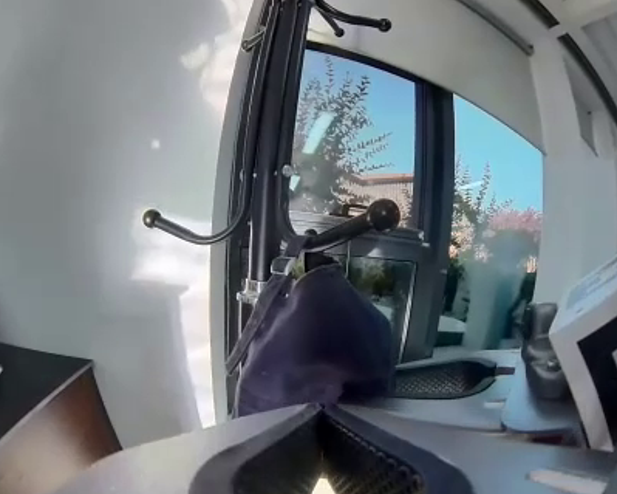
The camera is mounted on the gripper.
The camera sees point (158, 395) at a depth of 414 mm.
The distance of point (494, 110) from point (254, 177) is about 1241 mm.
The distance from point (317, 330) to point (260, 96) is 240 mm.
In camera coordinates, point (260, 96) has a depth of 234 mm.
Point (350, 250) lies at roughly 812 mm from the camera.
